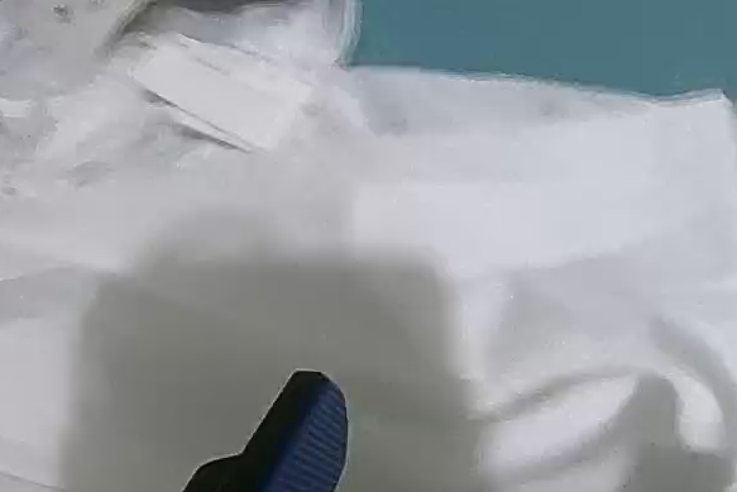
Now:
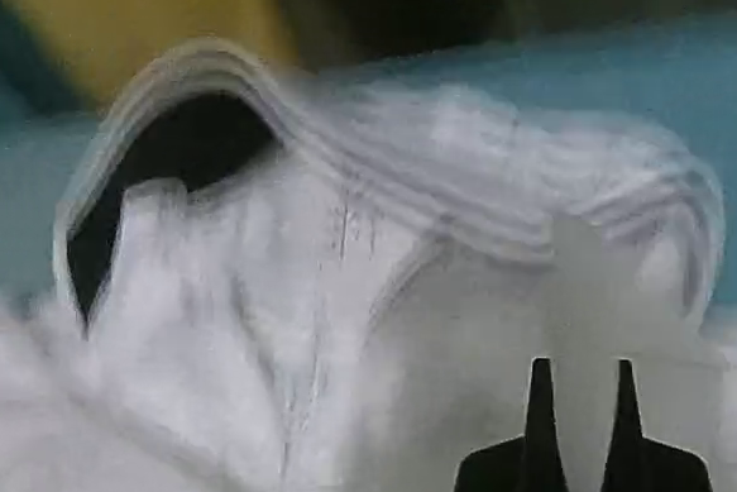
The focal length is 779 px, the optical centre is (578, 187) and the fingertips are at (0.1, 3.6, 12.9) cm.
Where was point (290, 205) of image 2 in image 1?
[26, 16]
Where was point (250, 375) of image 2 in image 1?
out of view
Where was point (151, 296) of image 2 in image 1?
out of view
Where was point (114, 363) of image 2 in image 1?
out of view
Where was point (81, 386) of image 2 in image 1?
out of view
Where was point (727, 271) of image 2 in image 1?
[369, 33]
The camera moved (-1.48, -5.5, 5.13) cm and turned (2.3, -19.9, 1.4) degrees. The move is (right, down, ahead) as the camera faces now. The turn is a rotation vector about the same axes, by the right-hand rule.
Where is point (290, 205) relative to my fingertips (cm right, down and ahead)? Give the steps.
Same point in image 1: (26, 16)
Lens distortion: too large to triangulate
Depth: about 24.9 cm
Right of the camera: about -9.7 cm
Down from the camera: about 0.6 cm
Offset = (right, down, depth) - fingertips = (-9.7, 0.6, 24.9) - (0.1, 3.6, 12.9) = (-9.8, -3.0, 12.0) cm
Between the fingers? no
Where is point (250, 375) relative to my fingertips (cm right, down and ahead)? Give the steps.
Same point in image 1: out of view, so can't triangulate
Depth: about 20.8 cm
Right of the camera: about -9.5 cm
Down from the camera: about 5.5 cm
Offset = (right, down, depth) - fingertips = (-9.5, 5.5, 20.8) - (0.1, 3.6, 12.9) = (-9.6, 1.9, 7.9) cm
Between the fingers? no
